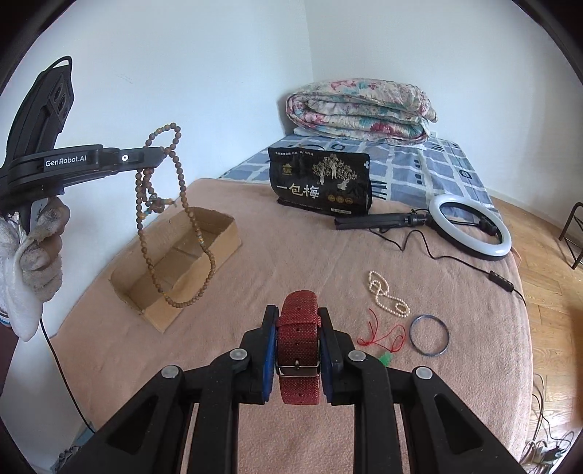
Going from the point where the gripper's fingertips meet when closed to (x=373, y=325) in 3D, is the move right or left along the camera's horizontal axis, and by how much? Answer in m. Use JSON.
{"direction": "right", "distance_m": 0.115}

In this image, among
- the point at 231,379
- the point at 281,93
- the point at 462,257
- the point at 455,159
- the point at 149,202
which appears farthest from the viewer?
the point at 281,93

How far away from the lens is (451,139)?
1057 mm

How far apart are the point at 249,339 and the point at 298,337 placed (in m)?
0.022

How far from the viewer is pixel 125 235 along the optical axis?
1.697 feet

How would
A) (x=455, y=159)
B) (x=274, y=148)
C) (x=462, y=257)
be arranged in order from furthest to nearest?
(x=455, y=159) → (x=274, y=148) → (x=462, y=257)

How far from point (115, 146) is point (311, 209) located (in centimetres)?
56.5

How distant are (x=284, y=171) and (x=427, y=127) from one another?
31.64 inches

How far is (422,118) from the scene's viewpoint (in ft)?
2.484

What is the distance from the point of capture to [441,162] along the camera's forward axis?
2.559 feet

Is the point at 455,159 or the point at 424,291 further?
the point at 455,159

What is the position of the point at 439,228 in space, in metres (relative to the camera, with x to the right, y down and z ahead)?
(0.326, -0.056, 0.420)

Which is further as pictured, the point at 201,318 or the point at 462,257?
the point at 462,257

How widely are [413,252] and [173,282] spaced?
473mm

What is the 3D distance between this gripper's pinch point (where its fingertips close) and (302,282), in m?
0.247

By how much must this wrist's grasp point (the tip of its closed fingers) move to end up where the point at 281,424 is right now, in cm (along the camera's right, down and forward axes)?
(-1.6, 17.2, 8.5)

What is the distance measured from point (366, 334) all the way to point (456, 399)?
0.843ft

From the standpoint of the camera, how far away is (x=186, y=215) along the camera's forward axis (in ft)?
1.607

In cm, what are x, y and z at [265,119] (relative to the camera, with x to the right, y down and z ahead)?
(-13.3, -64.5, 94.3)

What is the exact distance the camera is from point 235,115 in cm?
76.7

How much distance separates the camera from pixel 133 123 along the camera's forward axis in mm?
424

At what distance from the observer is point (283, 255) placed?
1.407 ft

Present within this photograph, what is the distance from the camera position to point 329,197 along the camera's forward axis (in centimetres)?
46.9

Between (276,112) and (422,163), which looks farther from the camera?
(276,112)

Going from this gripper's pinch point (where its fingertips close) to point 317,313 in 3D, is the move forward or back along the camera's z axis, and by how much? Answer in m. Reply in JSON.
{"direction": "back", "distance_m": 0.023}

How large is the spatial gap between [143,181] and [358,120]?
3.418 ft

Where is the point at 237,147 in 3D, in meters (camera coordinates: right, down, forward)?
(-0.234, -0.444, 0.849)
